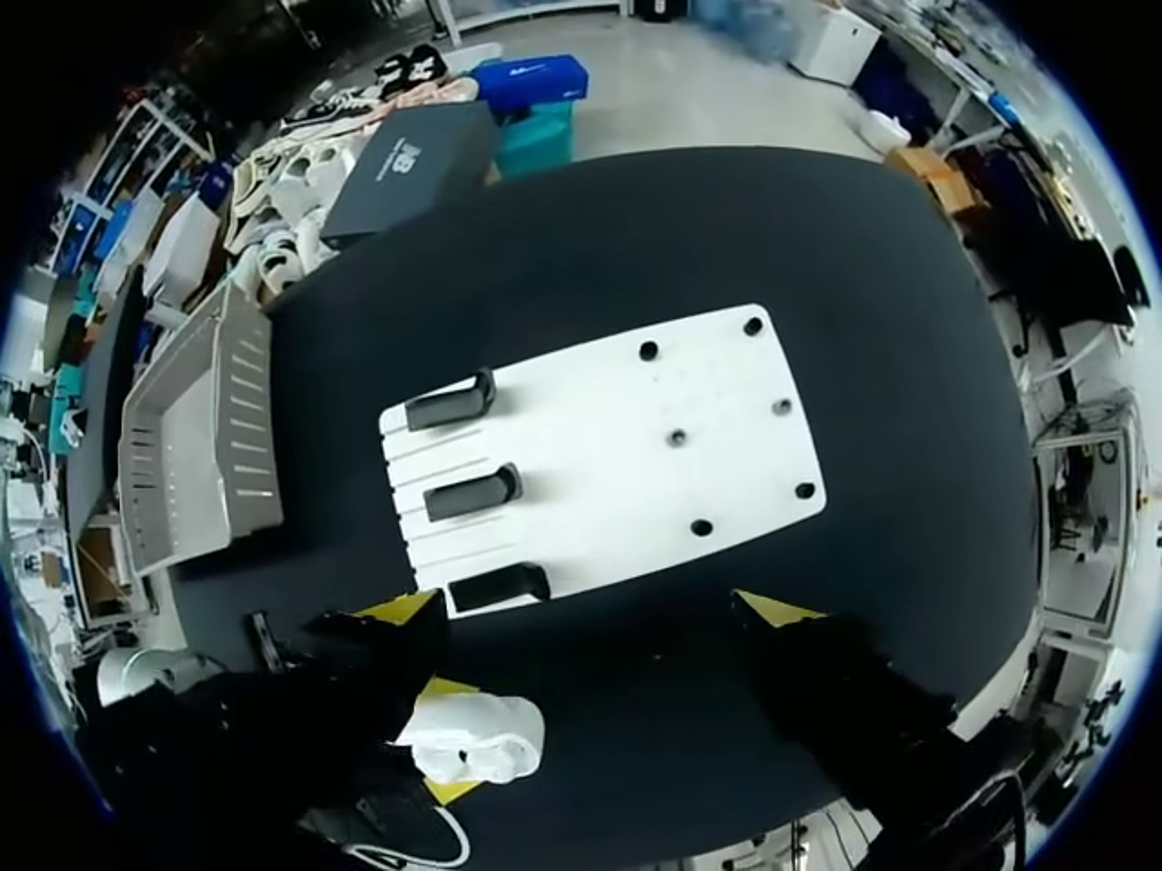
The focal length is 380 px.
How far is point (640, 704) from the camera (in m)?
0.241
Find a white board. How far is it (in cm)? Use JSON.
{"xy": [627, 445], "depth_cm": 24.7}
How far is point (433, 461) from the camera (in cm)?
25.2
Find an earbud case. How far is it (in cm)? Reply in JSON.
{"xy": [476, 741], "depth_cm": 9.5}
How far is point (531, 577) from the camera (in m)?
0.216
